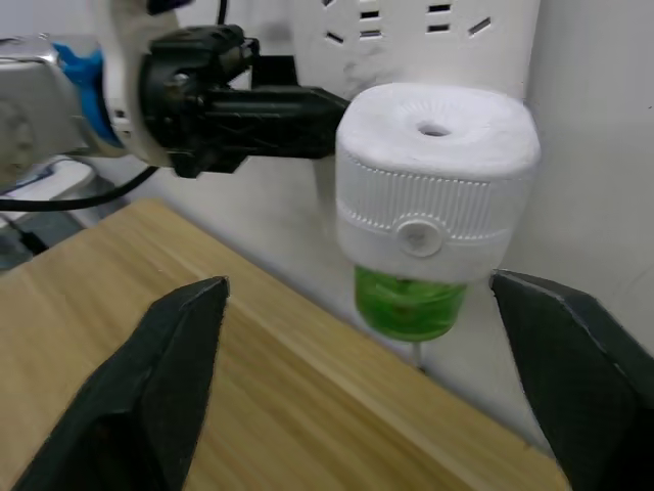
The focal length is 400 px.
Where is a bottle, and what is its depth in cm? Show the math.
Pixel: (404, 301)
Edges: (355, 298), (456, 317)
Size in pixels = sqrt((456 - 355)**2 + (317 - 298)**2) = 103 px
True size ~ 3.7 cm
Distance from the camera = focal length * true size / size in pixels = 400 * 3.7 / 103 = 14.4 cm
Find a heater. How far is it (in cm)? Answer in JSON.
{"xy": [434, 174], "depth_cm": 9.8}
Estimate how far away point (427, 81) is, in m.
0.14
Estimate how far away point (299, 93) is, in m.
0.15
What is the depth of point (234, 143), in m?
0.17
